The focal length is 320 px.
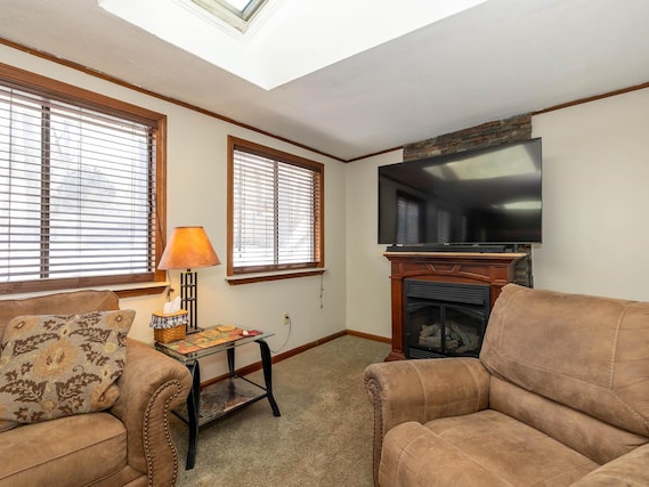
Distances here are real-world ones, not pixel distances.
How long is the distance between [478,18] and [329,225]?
2.62 metres

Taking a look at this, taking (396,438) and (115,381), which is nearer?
(396,438)

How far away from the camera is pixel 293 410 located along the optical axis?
229 cm

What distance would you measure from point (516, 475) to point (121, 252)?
97.8 inches

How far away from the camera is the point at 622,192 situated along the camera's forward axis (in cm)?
236

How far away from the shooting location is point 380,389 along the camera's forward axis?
4.41 feet

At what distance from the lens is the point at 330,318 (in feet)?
12.8

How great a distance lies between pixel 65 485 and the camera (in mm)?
1178

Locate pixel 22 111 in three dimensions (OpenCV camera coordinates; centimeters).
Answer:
(-174, -77, 190)

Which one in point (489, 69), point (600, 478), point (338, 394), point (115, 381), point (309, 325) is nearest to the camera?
point (600, 478)

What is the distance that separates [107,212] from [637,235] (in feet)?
12.5

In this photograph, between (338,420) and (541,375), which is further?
(338,420)

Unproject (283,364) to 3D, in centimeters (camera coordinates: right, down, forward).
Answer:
(-40, 119, 316)

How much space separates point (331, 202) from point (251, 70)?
1976mm

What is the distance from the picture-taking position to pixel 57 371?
1433 mm

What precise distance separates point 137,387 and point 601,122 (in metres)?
3.52

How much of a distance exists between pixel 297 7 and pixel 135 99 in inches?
50.5

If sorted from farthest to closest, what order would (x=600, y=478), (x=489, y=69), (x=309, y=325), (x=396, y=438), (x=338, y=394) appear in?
1. (x=309, y=325)
2. (x=338, y=394)
3. (x=489, y=69)
4. (x=396, y=438)
5. (x=600, y=478)

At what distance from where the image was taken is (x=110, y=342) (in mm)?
1574

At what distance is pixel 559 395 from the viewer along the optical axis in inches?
47.4

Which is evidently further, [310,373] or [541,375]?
[310,373]

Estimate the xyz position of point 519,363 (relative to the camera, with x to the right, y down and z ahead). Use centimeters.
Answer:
(85, 52, 136)

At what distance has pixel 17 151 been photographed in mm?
1875
